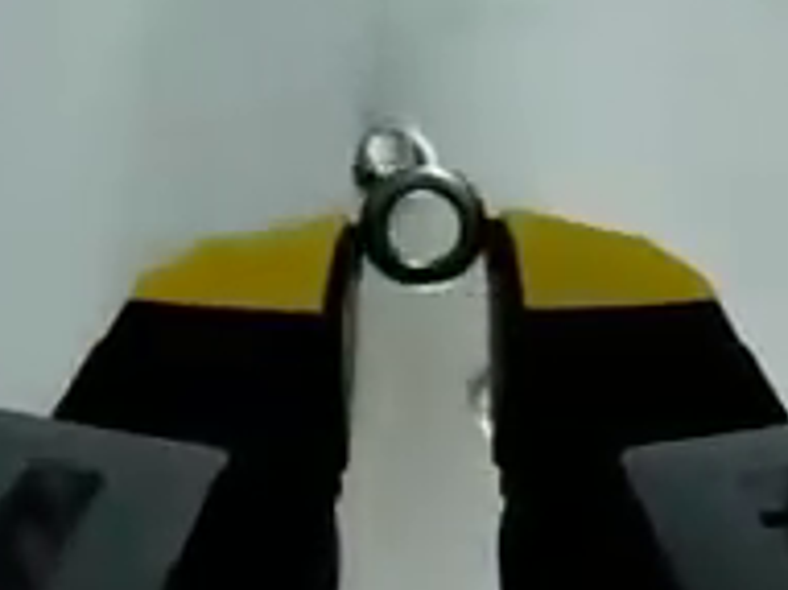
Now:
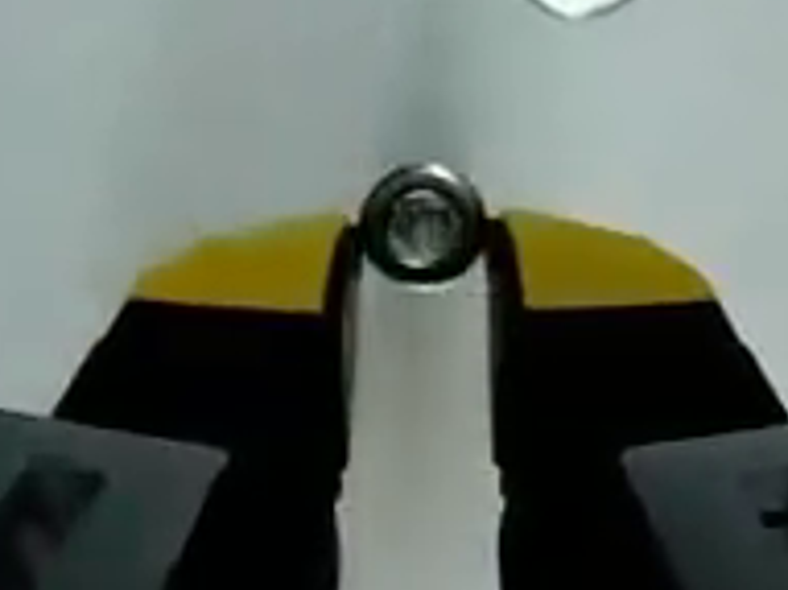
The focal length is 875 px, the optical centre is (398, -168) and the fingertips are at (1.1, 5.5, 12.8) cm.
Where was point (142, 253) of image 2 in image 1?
[140, 256]
